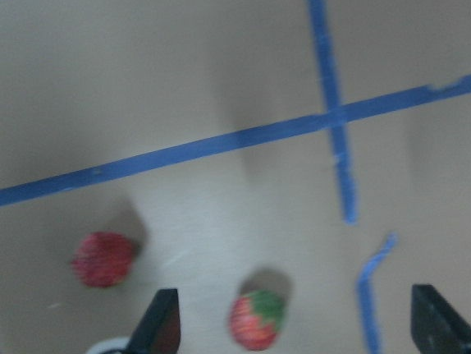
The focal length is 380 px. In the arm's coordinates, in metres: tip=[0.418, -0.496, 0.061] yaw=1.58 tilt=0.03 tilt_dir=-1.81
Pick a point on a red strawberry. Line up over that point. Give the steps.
Red strawberry: pixel (258, 312)
Spot straight below the gripper: (288, 245)
Offset right in the picture ≈ -0.017 m
Offset up in the picture ≈ -0.030 m
Picture right, in the arm's axes = (cos(yaw), sin(yaw)) = (cos(1.58), sin(1.58)) = (-0.009, 1.000)
Picture up, in the arm's axes = (-sin(yaw), cos(yaw)) = (-1.000, -0.009)
Move = offset right × picture right + offset up × picture up = -0.017 × (-0.009, 1.000) + (-0.030) × (-1.000, -0.009) = (0.030, -0.017) m
Goal = tip + move = (0.418, -0.496) + (0.030, -0.017) = (0.448, -0.513) m
Distance to move = √(0.030² + (-0.017)²) = 0.034 m
Lined up already (within 0.02 m)? 0.034 ≥ 0.02, so no
